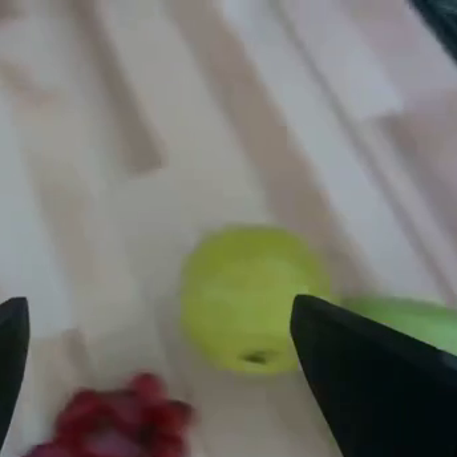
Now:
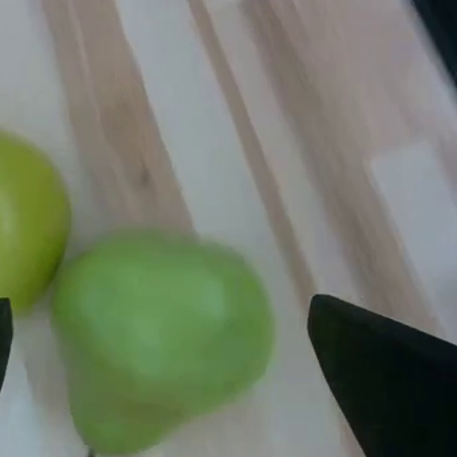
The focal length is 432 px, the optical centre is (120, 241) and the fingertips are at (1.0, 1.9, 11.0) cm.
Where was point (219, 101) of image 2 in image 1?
[381, 192]
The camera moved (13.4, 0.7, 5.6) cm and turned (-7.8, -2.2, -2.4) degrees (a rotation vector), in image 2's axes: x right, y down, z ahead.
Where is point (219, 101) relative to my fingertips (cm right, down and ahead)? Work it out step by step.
In image 1: (381, 192)
Lens distortion: small
With the camera's turn undone = (381, 192) rotated by (7.8, 2.2, 2.4) degrees = (414, 141)
Shift in x = 414 − 219 = 195 px
Pixels from centre = 414 − 120 = 294 px
Depth = (focal length × move right − pixels from centre × move ahead) ÷ shift = (432 × 13.4 − 294 × 5.6) ÷ 195 = (5788.8 − 1646.4) ÷ 195 = 4142.4 ÷ 195 = 21.2 cm
Right of the camera = (x − centre x) × depth ÷ focal length = (219 − 120) × 21.2 ÷ 432 = 4.9 cm
Down from the camera = (y − centre y) × depth ÷ focal length = (101 − 241) × 21.2 ÷ 432 = -6.9 cm
From the fingertips = (right, down, depth) − fingertips = (4.9, -6.9, 21.2) − (1.0, 1.9, 11.0) = (3.9, -8.8, 10.2) cm
If I closed now, would that point be between the fingertips? no
